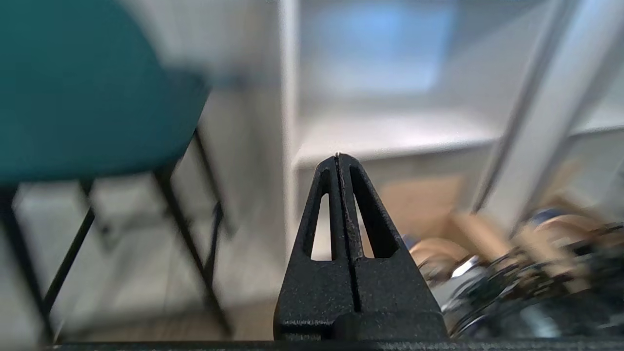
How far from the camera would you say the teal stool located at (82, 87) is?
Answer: approx. 39.0 cm
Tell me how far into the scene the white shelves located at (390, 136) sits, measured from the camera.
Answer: approx. 79.9 cm
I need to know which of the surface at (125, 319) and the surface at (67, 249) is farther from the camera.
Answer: the surface at (67, 249)
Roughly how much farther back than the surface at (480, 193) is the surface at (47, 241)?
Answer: approx. 14.7 cm
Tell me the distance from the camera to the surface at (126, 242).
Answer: approx. 110.1 cm
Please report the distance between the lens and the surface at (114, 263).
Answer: approx. 103.0 cm
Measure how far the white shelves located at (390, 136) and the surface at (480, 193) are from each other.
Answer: approx. 37.5 cm
